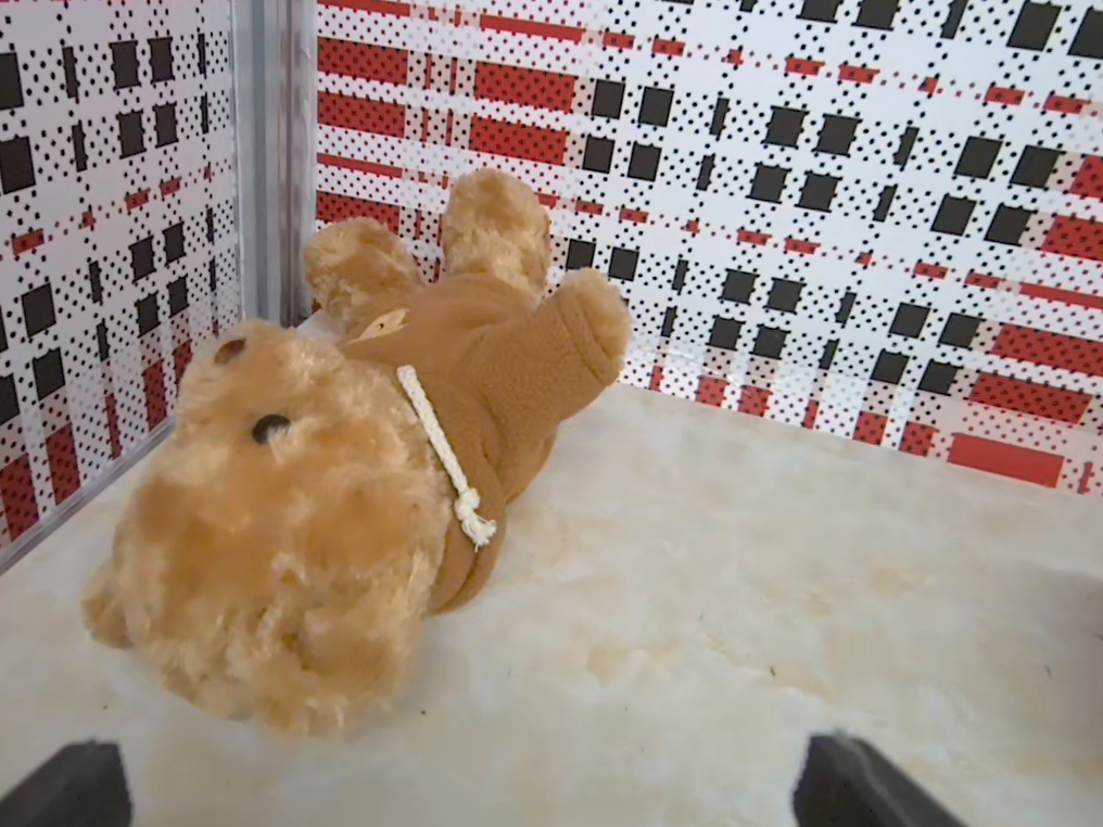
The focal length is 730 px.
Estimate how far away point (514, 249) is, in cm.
38.9
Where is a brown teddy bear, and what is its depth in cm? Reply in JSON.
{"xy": [313, 519], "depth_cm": 22.7}
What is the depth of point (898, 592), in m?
0.359
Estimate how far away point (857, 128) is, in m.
0.448
